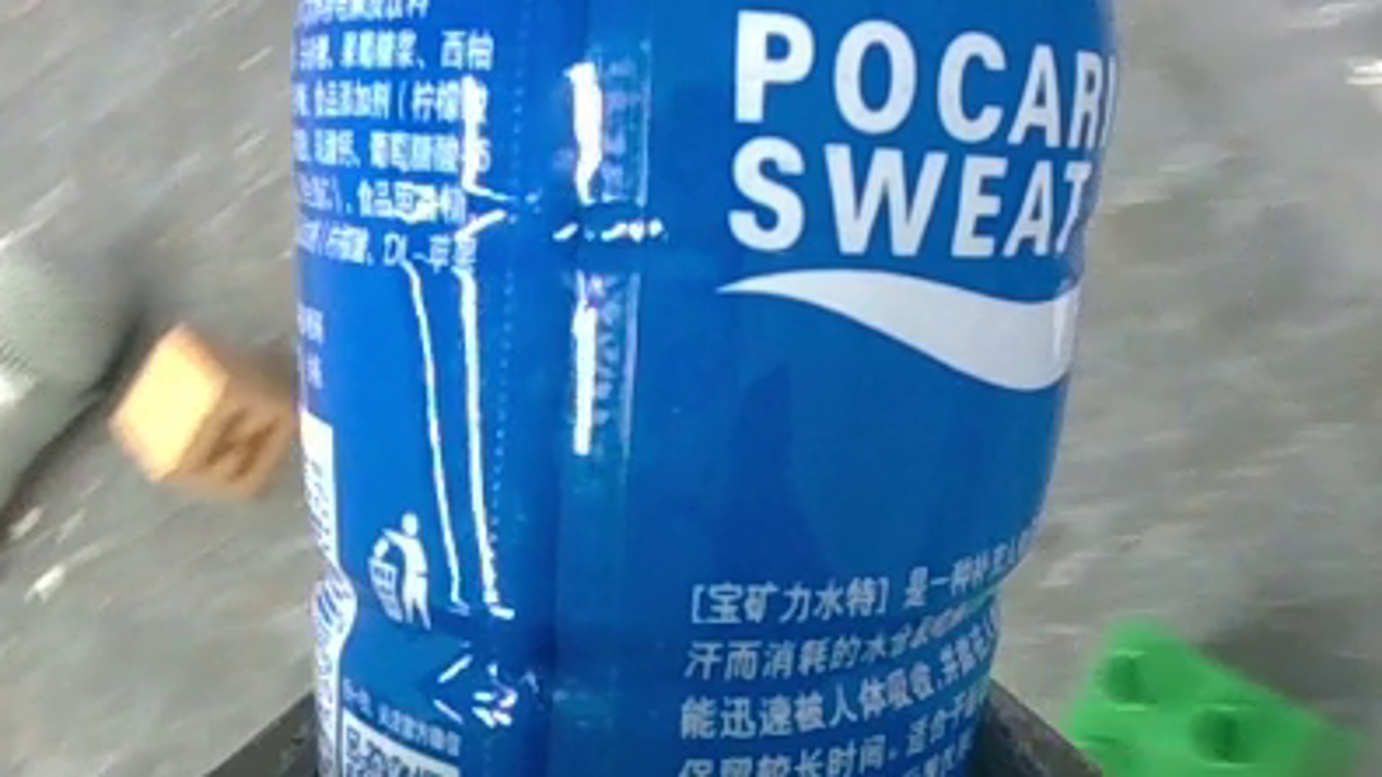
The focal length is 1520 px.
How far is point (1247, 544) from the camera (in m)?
0.259
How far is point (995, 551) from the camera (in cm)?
10.3
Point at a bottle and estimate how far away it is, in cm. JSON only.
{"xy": [708, 43], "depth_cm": 8.2}
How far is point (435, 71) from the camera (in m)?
0.085
